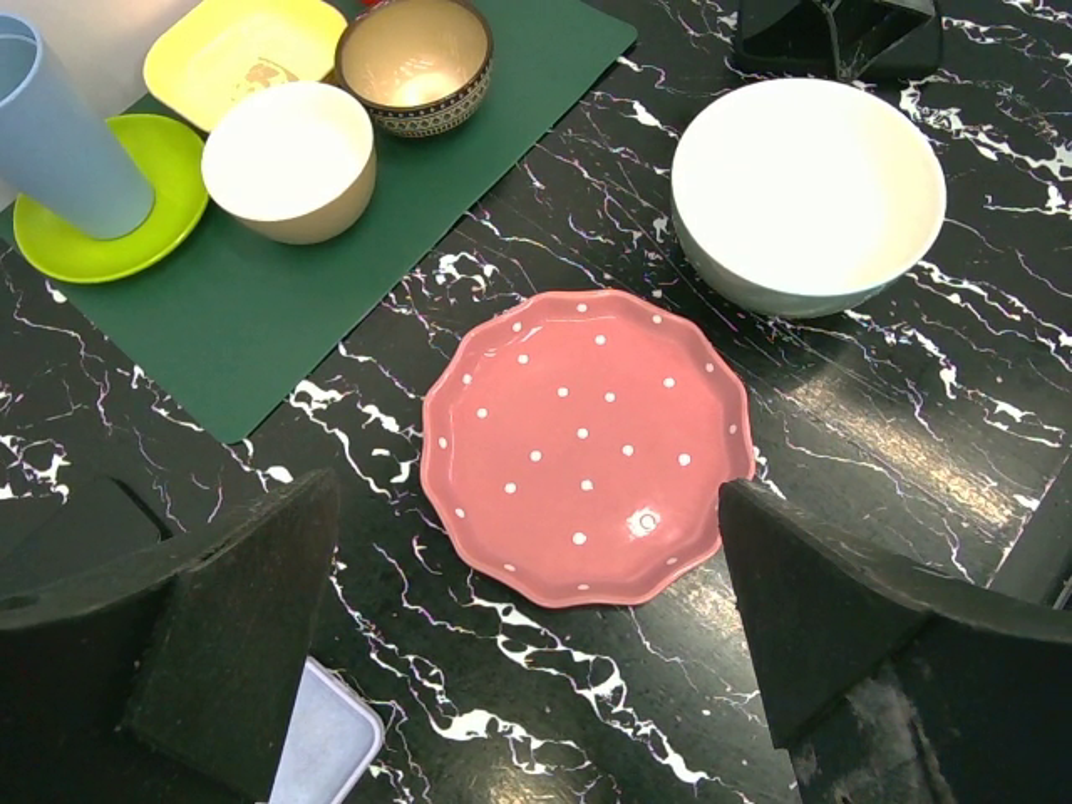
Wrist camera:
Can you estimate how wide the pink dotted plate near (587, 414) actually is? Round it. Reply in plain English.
It's about 0.19 metres across.
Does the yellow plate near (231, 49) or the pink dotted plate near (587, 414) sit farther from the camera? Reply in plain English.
The yellow plate sits farther back.
